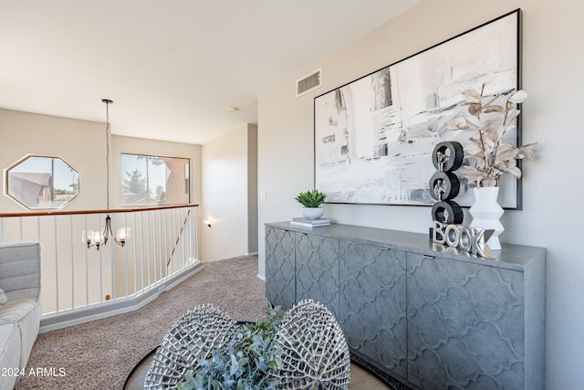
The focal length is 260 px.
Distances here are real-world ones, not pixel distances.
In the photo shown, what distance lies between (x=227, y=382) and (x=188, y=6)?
2.19m

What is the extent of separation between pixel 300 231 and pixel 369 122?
101cm

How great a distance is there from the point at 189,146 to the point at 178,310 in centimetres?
482

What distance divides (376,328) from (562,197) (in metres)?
1.12

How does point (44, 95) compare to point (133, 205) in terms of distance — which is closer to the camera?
point (44, 95)

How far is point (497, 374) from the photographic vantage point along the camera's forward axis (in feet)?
3.45

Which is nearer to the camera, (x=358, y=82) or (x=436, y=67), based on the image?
(x=436, y=67)

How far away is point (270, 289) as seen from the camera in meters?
2.41

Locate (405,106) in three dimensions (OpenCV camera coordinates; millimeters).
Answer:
(786, -613, 1818)

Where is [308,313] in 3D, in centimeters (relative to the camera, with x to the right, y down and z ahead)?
(5, 38, 84)

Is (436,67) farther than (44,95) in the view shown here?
No

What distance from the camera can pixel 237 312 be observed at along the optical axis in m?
2.50

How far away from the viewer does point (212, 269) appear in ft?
12.9

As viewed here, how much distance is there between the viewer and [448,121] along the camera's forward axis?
1554 millimetres

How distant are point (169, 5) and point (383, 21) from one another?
1.54m

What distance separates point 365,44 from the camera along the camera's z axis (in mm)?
2137

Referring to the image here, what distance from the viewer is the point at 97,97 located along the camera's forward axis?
3.46 meters

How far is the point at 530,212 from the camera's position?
1312mm

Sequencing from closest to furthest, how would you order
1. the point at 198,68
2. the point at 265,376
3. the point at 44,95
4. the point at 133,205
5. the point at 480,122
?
the point at 265,376 < the point at 480,122 < the point at 198,68 < the point at 44,95 < the point at 133,205

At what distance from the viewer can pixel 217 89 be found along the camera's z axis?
10.6ft

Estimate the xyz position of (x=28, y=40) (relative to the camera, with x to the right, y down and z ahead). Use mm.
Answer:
(-2180, -1277, 2176)

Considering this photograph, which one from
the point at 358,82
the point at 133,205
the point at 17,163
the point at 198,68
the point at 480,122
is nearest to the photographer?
the point at 480,122

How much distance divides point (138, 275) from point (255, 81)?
5.13 metres
